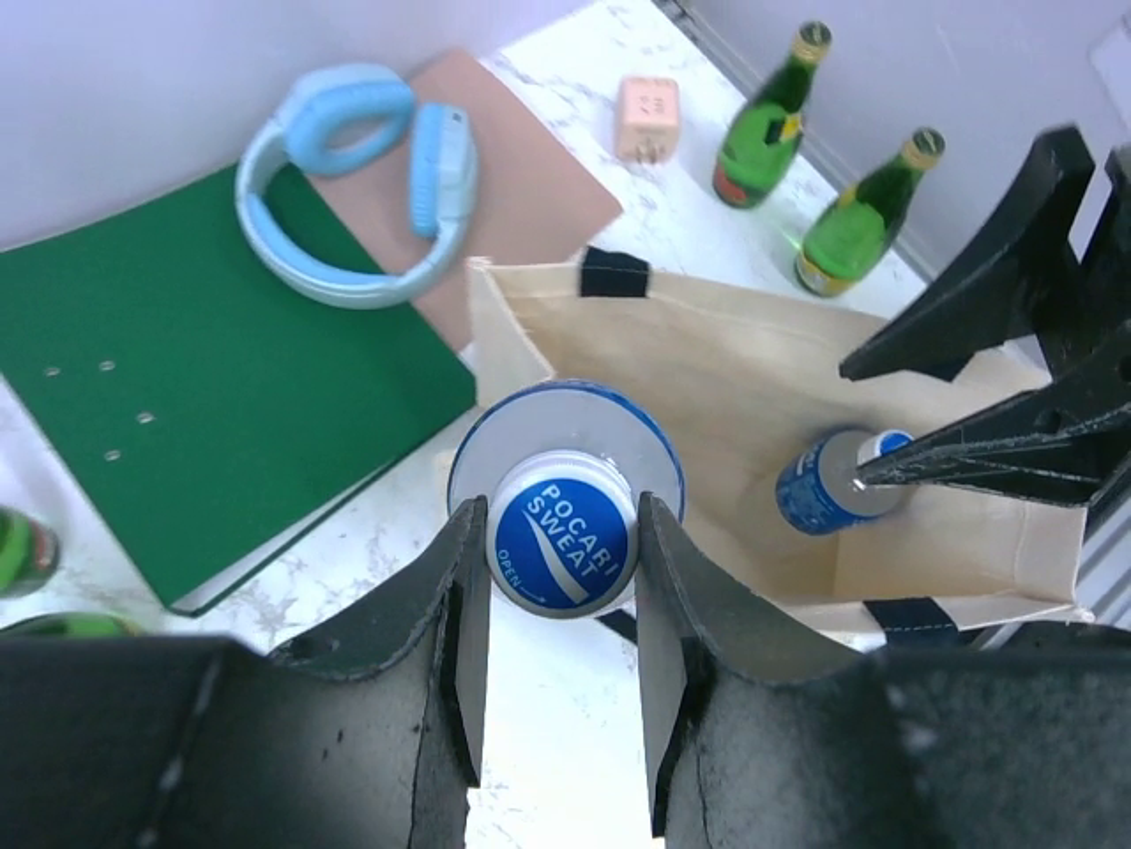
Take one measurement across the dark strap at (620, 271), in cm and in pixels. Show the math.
Actual size ≈ 3.7 cm
Opposite edges: (580, 271), (649, 271)
Apparent size = 649 - 580 = 69 px
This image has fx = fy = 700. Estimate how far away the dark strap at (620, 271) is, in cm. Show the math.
Distance = focal length · actual size / apparent size = 700 · 3.7 / 69 = 37.5 cm
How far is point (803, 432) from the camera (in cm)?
49.6
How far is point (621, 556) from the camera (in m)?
0.128
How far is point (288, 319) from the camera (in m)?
0.572
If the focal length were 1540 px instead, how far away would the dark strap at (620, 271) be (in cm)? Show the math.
Distance = focal length · actual size / apparent size = 1540 · 3.7 / 69 = 82.6 cm
